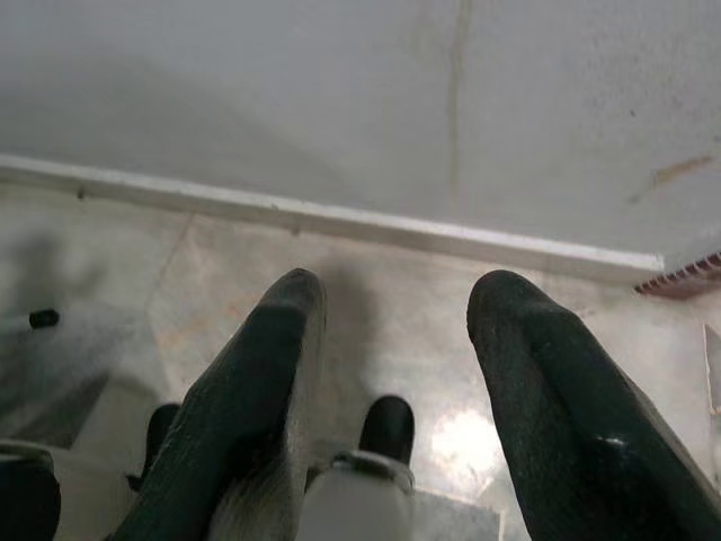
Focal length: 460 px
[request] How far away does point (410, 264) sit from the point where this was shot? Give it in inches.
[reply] 26.9 inches
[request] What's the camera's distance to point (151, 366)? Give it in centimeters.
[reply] 69.9 centimeters
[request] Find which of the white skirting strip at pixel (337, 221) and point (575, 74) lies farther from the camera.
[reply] the white skirting strip at pixel (337, 221)
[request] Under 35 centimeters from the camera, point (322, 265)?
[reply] no
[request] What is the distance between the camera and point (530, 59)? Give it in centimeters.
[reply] 29.2 centimeters
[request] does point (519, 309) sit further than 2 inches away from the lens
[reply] yes
